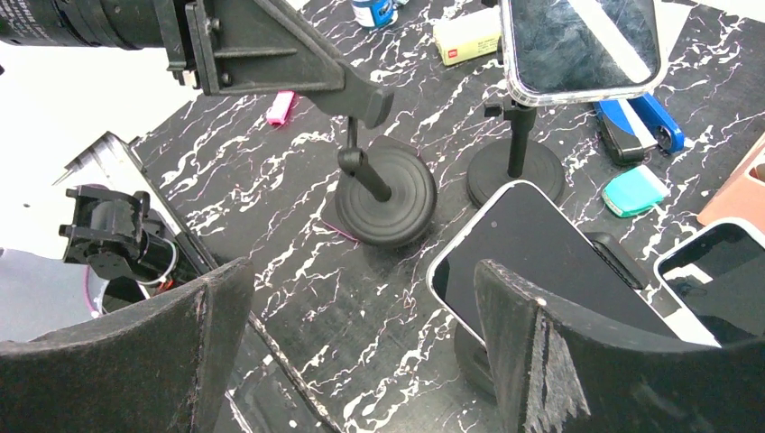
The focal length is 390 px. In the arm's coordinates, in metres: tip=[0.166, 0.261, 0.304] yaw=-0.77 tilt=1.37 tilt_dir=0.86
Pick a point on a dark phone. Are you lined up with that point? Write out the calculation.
Dark phone: at (524, 234)
Spot straight below the gripper: (446, 368)
Error right in the picture ≈ 0.065 m
Error up in the picture ≈ 0.024 m
Picture right, in the arm's axes = (cos(yaw), sin(yaw)) = (cos(-0.77), sin(-0.77)) = (0.718, -0.696)
Picture up, in the arm's axes = (-sin(yaw), cos(yaw)) = (0.696, 0.718)
Move = error right × picture right + error up × picture up = 0.065 × (0.718, -0.696) + 0.024 × (0.696, 0.718) = (0.063, -0.028) m
New position = tip + move = (0.166, 0.261) + (0.063, -0.028) = (0.229, 0.233) m
Distance to move = √(0.063² + (-0.028)²) = 0.069 m
Lined up (within 0.02 m)? 0.069 ≥ 0.02, so no
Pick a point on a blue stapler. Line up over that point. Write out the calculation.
Blue stapler: at (639, 126)
Spot straight below the gripper: (446, 368)
Error right in the picture ≈ 0.240 m
Error up in the picture ≈ 0.241 m
Picture right, in the arm's axes = (cos(yaw), sin(yaw)) = (cos(-0.77), sin(-0.77)) = (0.718, -0.696)
Picture up, in the arm's axes = (-sin(yaw), cos(yaw)) = (0.696, 0.718)
Move = error right × picture right + error up × picture up = 0.240 × (0.718, -0.696) + 0.241 × (0.696, 0.718) = (0.340, 0.006) m
New position = tip + move = (0.166, 0.261) + (0.340, 0.006) = (0.506, 0.267) m
Distance to move = √(0.340² + 0.006²) = 0.340 m
Already lined up (within 0.02 m)? 0.340 ≥ 0.02, so no
